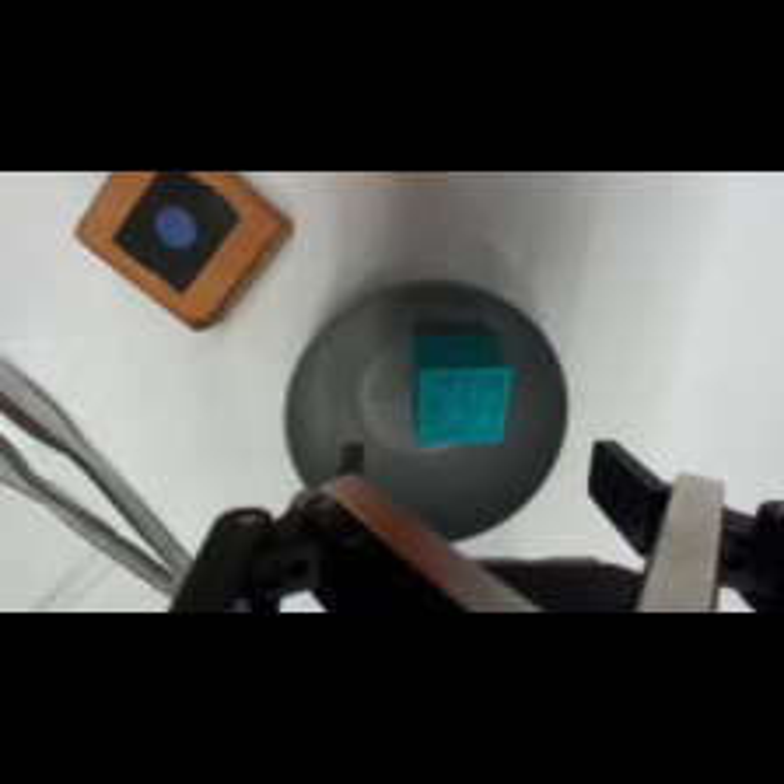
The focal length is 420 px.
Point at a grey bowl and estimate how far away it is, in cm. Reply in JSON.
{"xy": [351, 386], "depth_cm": 30.8}
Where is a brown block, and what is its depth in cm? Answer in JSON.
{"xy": [127, 201], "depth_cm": 24.1}
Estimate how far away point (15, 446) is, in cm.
31.9
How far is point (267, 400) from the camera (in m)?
0.317
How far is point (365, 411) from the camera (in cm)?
31.5
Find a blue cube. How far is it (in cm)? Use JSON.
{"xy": [460, 383], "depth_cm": 24.1}
